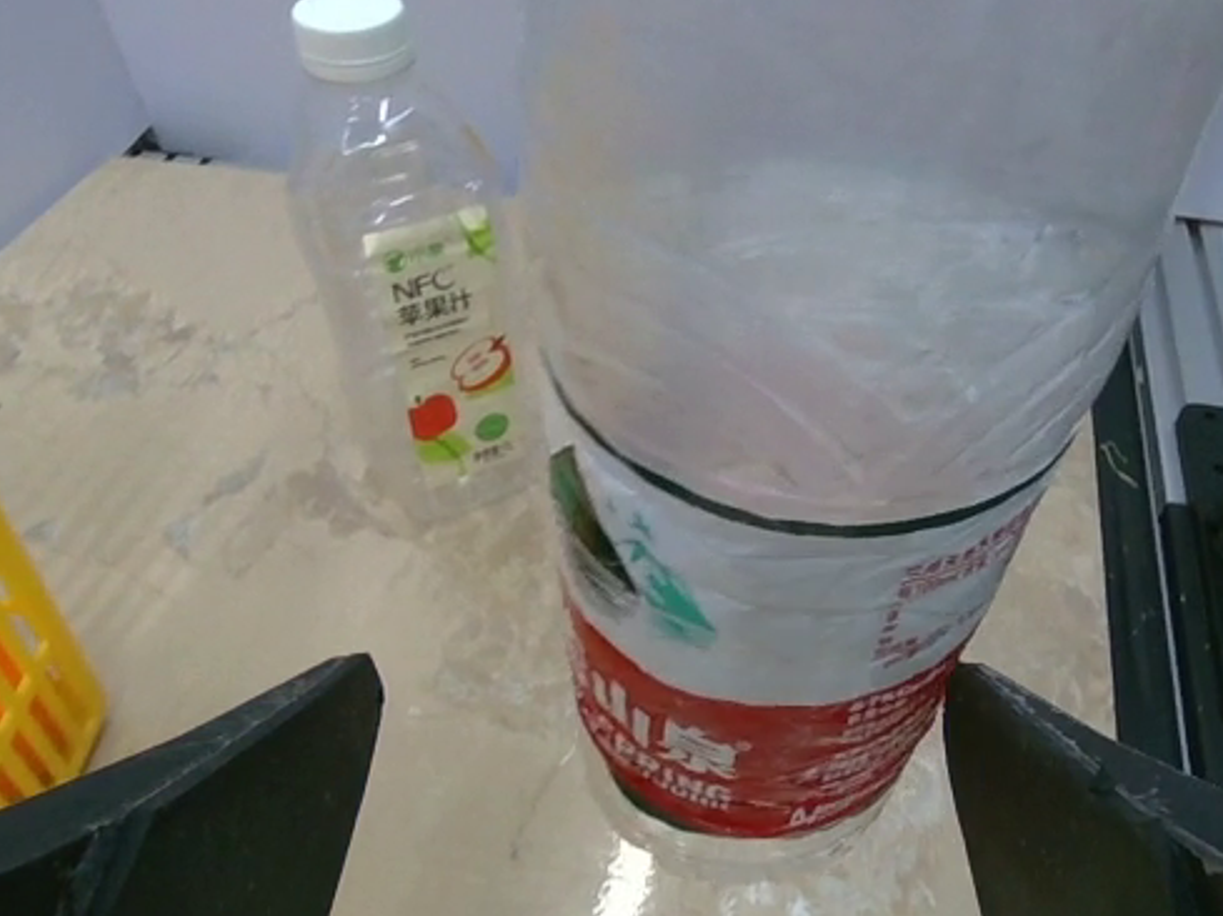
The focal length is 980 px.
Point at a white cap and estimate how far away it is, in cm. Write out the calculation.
Position in the image: (348, 18)
Edges: (293, 35), (411, 35)
Size in pixels = 411 − 293 = 118 px
Physical size ≈ 4.0 cm
Distance from the camera = focal length × physical size ÷ size in pixels = 980 × 4.0 ÷ 118 = 33.2 cm
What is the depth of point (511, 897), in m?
0.368
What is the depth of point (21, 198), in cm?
66.0
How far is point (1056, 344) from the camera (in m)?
0.077
